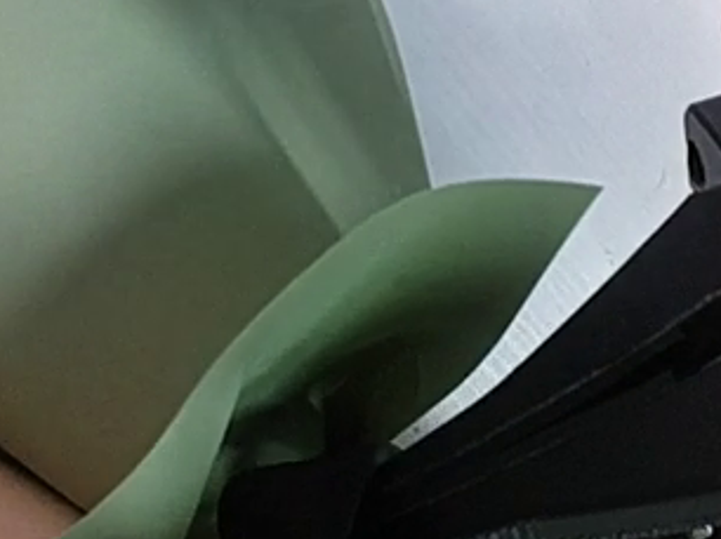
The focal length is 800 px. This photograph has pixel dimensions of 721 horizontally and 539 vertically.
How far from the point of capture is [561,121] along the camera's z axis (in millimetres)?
234

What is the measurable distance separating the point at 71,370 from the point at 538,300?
14.4 cm

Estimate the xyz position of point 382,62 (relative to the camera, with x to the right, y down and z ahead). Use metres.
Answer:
(0.004, -0.040, 0.151)

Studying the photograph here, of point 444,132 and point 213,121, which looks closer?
point 213,121

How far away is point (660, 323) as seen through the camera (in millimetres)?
100

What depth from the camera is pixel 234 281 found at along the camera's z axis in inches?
5.20

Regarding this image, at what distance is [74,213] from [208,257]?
23 millimetres

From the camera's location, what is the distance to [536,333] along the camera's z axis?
0.750 feet

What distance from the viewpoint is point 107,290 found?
123 millimetres

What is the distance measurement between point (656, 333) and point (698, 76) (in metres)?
0.198

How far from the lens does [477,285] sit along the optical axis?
11.0cm

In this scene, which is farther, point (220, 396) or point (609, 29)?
point (609, 29)

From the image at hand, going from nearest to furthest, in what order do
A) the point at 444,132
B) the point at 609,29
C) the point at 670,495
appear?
the point at 670,495
the point at 444,132
the point at 609,29

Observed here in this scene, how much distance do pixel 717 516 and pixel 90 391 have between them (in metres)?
0.094

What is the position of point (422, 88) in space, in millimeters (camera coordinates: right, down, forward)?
(17, -49, 214)

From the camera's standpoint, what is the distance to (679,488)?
8.5 cm

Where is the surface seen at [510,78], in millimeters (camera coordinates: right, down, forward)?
(44, -55, 227)

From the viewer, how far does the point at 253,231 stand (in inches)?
5.24

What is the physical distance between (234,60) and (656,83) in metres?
0.175

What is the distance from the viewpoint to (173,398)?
5.08 inches

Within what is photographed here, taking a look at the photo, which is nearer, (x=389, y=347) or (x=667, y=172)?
(x=389, y=347)

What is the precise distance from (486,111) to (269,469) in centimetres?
14.4

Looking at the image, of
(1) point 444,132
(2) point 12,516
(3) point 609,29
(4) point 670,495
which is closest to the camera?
(4) point 670,495
